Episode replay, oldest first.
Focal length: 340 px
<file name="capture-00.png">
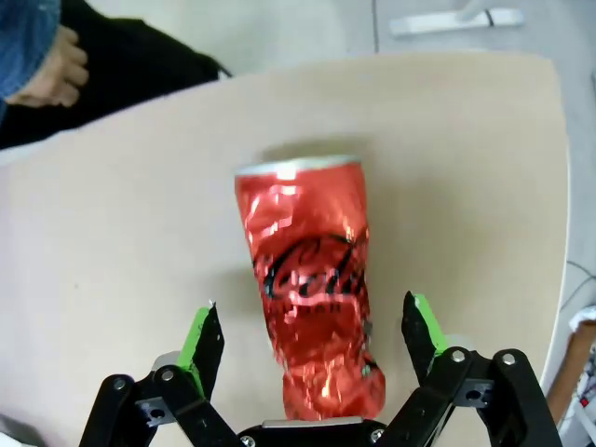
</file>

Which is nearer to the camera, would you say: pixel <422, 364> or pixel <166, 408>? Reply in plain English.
I'd say pixel <166, 408>.
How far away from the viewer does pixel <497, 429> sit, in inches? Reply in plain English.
I'd say 3.1 in.
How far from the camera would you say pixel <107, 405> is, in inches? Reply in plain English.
Estimated at 3.2 in.
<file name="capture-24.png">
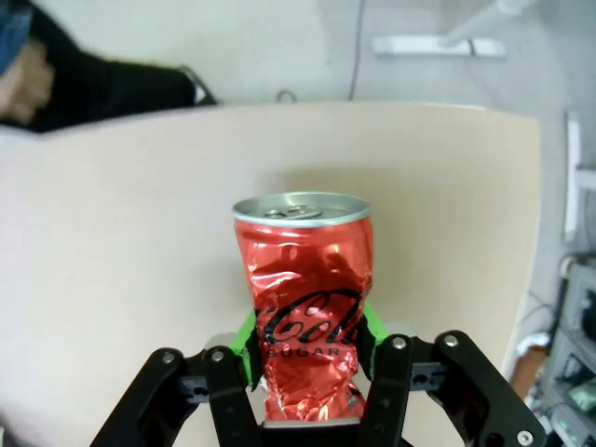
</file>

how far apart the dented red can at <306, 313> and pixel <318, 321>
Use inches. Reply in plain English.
Close to 0.2 in.
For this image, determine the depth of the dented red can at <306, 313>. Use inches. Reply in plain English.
4.7 in, roughly.
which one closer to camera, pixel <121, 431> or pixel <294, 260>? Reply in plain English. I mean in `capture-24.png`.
The nearer one is pixel <121, 431>.
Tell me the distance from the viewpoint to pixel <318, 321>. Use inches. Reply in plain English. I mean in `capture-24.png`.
I'd estimate 4.7 in.
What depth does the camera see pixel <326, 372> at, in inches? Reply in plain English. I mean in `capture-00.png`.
Close to 4.9 in.
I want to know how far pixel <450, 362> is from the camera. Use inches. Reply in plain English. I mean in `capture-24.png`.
Roughly 3.8 in.
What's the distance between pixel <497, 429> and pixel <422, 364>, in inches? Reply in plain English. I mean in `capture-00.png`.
I'd say 1.5 in.
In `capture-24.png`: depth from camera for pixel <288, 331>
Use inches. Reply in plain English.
Depth: 4.7 in.
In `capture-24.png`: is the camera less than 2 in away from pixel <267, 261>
No.
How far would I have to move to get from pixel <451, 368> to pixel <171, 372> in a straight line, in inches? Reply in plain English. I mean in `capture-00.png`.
My estimate is 3.4 in.
